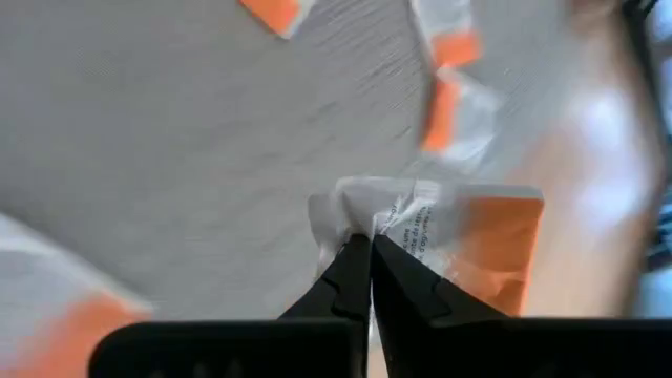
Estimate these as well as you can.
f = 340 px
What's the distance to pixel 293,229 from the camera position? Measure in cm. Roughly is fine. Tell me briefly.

It's about 19 cm away.

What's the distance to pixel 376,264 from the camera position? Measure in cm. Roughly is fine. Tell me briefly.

It's about 9 cm away.

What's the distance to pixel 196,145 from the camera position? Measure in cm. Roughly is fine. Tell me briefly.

It's about 16 cm away.

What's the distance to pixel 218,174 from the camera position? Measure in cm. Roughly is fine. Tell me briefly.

It's about 17 cm away.

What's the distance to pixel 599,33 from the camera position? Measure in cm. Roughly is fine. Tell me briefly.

It's about 42 cm away.

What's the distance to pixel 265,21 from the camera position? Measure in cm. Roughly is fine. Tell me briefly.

It's about 18 cm away.

